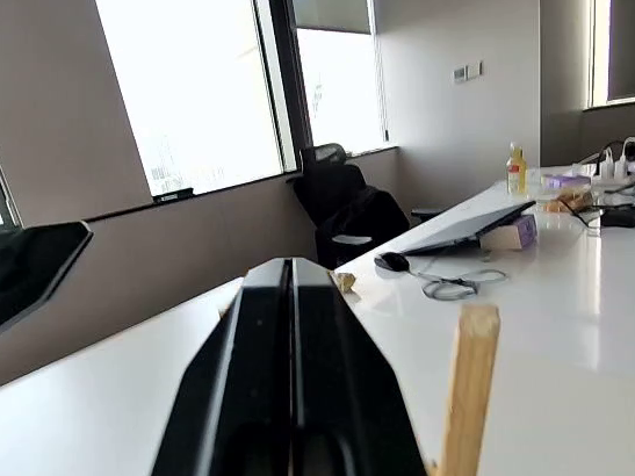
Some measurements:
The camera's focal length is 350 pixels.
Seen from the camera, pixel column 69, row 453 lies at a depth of 0.45 metres.
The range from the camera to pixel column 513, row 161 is 1.42 metres.
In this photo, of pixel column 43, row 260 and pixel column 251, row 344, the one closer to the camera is pixel column 251, row 344.
